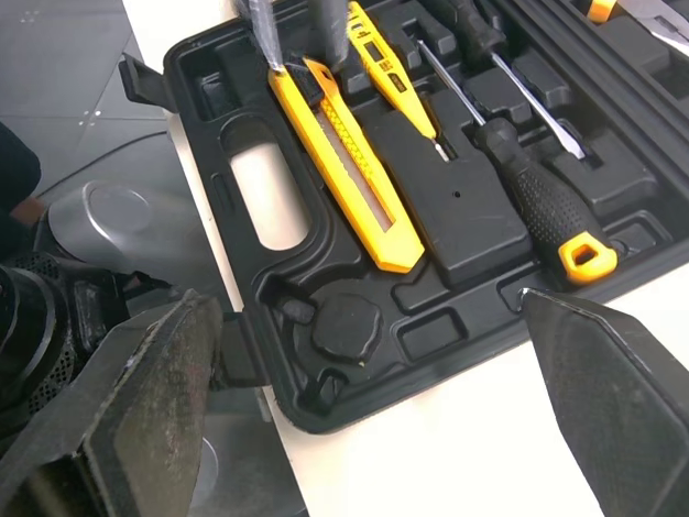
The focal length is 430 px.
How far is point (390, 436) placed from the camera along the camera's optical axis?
0.175m

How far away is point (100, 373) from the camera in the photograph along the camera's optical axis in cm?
6.2

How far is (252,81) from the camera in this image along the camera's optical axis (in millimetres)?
242

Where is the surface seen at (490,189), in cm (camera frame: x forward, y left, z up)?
(19.7, -6.6, 3.2)

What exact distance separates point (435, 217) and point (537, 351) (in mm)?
107

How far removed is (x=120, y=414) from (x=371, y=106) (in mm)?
213

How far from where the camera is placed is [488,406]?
17.4cm

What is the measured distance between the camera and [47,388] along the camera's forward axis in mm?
272

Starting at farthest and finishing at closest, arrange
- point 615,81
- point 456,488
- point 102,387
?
point 615,81, point 456,488, point 102,387

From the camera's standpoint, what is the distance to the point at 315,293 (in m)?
0.194

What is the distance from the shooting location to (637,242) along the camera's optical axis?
0.593 ft

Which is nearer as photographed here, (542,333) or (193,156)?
(542,333)

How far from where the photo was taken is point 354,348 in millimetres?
179

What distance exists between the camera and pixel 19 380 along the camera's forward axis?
0.262 m

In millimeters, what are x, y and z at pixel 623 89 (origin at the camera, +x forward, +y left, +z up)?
(198, -129, 78)

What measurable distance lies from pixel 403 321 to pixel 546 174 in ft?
0.296

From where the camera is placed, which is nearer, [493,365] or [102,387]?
[102,387]

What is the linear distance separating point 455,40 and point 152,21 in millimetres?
219

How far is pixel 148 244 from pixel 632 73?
39.0 cm

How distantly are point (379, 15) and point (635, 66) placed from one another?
0.140 meters

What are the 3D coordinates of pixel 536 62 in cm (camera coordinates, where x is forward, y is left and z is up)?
(21.9, -9.8, 10.0)

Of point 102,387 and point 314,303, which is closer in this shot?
point 102,387

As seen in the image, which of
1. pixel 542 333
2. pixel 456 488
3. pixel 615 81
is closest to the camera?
pixel 542 333
